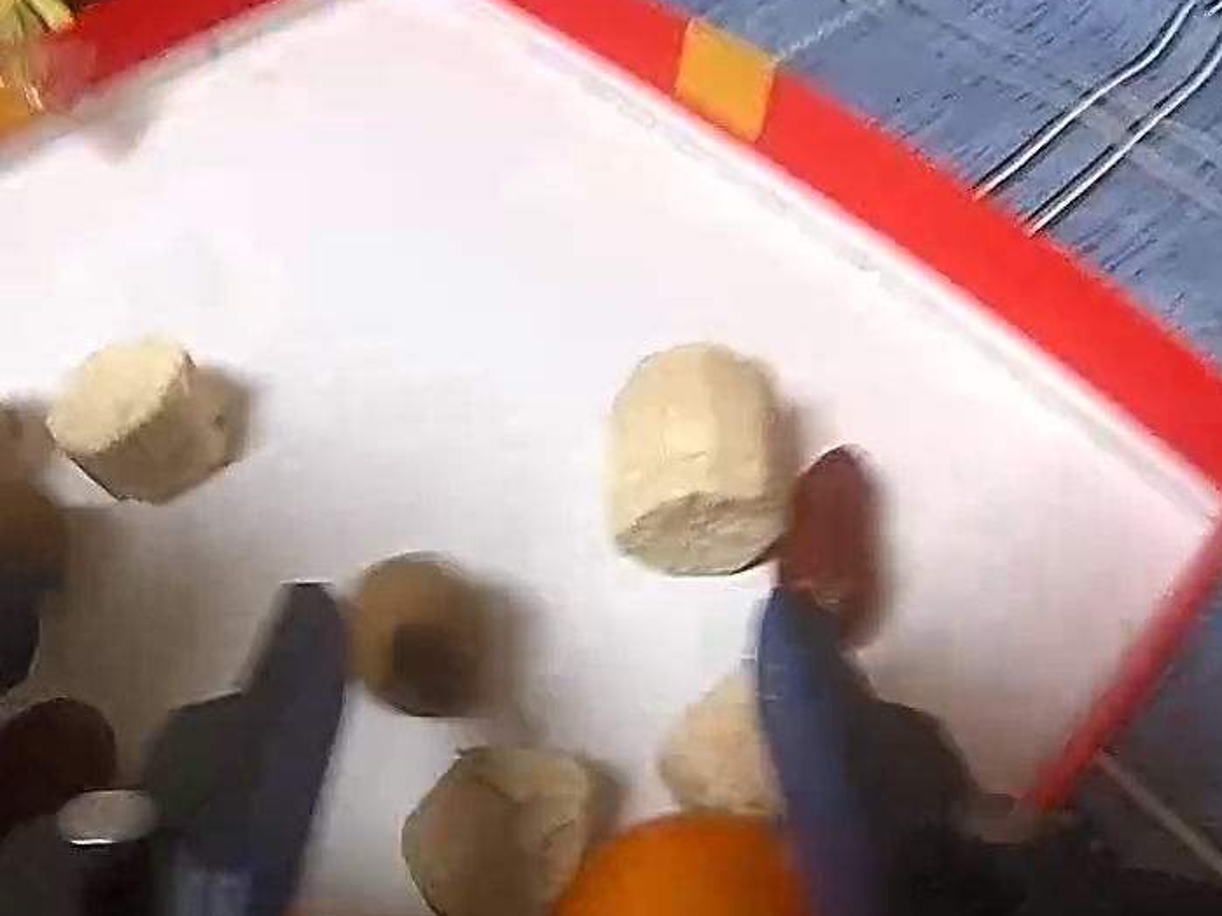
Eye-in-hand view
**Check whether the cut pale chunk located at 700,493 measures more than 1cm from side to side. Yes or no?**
Yes

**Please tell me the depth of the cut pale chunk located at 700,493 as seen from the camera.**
14.8cm

